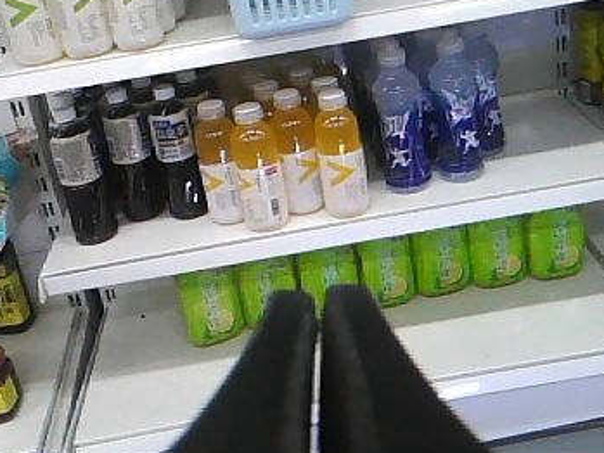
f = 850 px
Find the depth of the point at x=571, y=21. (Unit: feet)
5
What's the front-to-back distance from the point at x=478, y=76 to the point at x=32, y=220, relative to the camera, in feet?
1
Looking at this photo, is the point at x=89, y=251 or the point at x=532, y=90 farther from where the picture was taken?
point at x=532, y=90
